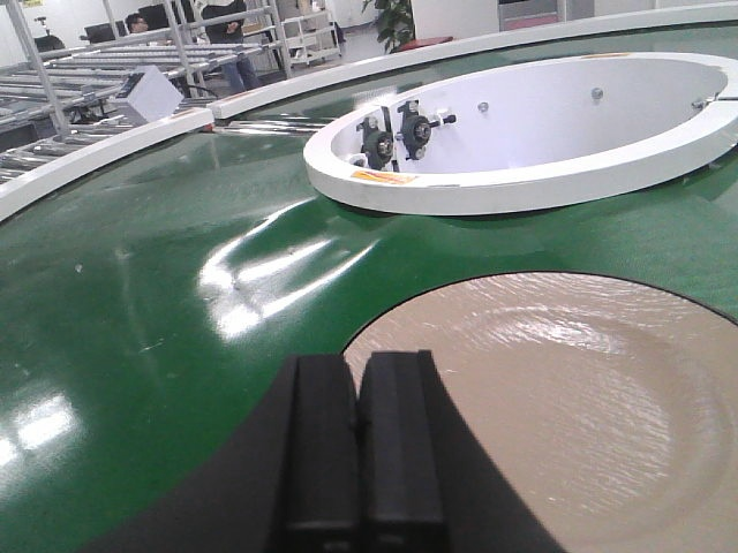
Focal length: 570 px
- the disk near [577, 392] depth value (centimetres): 29.4
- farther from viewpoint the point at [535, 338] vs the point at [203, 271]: point at [203, 271]
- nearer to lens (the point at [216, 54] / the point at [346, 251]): point at [346, 251]
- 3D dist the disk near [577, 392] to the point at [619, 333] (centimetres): 5.0
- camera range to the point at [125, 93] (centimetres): 158.4
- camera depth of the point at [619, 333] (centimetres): 32.0
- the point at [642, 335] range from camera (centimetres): 31.2
